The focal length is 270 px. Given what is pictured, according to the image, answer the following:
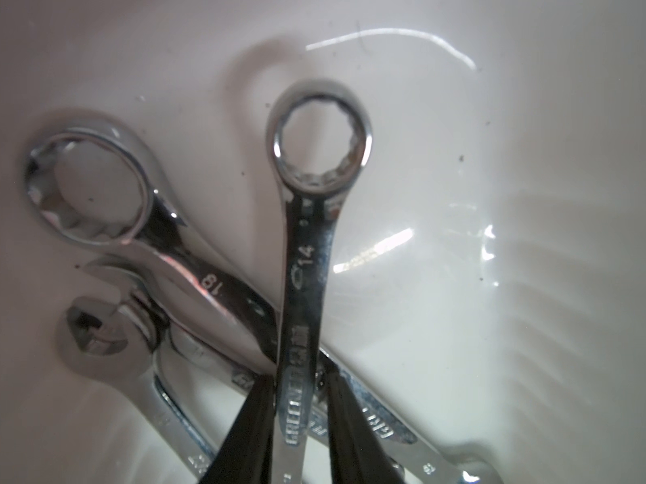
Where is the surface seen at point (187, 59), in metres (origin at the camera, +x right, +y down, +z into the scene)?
(-0.030, -0.038, 0.057)

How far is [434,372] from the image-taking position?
4.49 inches

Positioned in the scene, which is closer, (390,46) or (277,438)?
(390,46)

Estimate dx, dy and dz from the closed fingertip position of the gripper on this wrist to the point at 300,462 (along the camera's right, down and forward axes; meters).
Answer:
(0.000, 0.026, 0.004)

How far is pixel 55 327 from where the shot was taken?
3.03 inches

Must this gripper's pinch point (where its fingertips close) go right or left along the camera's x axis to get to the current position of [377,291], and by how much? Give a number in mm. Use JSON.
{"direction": "right", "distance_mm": 27}

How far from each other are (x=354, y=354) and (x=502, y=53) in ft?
0.311

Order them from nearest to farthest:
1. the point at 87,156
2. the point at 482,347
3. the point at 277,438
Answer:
1. the point at 87,156
2. the point at 277,438
3. the point at 482,347

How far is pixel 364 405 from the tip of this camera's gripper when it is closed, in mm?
25

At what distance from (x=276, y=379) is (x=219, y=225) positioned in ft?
0.158

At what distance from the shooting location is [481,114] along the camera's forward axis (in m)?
0.075

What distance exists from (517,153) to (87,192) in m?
0.115

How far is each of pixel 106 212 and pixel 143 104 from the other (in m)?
0.029

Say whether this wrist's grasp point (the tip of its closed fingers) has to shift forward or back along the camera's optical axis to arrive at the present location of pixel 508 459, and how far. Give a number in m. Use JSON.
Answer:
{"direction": "forward", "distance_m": 0.042}

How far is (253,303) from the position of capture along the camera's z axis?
0.082 m

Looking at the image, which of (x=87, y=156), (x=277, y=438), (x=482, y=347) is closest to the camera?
(x=87, y=156)

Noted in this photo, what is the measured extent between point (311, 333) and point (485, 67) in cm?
7.8

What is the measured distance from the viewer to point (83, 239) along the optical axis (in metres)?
0.064

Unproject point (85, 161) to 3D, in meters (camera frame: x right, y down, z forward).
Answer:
(-0.059, -0.018, 0.061)

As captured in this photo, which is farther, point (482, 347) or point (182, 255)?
point (482, 347)

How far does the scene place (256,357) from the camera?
0.090 meters

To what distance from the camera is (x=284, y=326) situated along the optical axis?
7.6 centimetres

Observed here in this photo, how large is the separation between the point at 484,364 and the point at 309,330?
8.2cm

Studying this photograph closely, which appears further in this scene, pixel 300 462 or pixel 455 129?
pixel 300 462

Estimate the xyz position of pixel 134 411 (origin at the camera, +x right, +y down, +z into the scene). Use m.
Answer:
(-0.071, 0.059, 0.095)

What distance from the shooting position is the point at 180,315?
82 millimetres

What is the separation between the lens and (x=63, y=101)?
56mm
